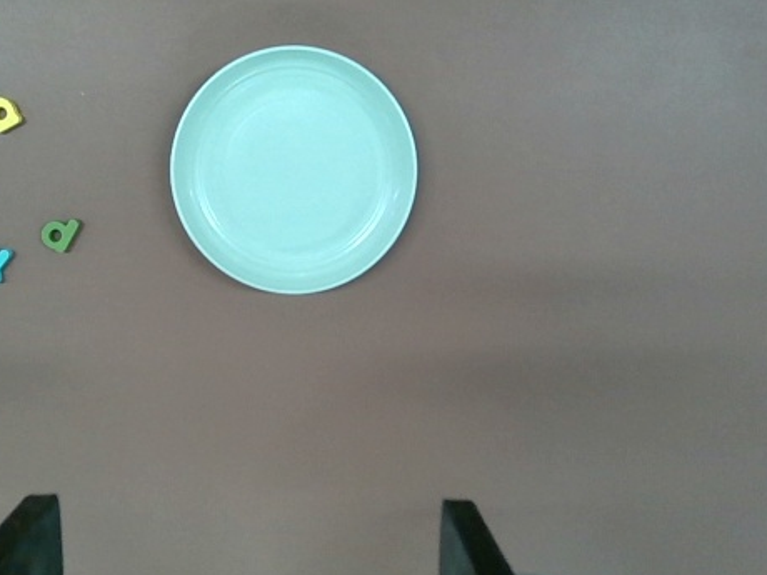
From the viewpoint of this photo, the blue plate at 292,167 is 539 mm away.
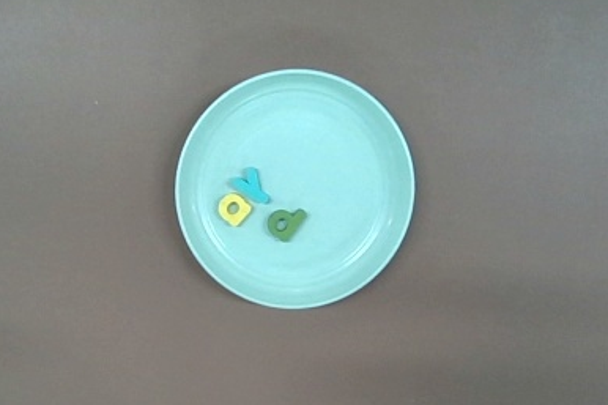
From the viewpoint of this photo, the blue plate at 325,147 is 516 mm away.
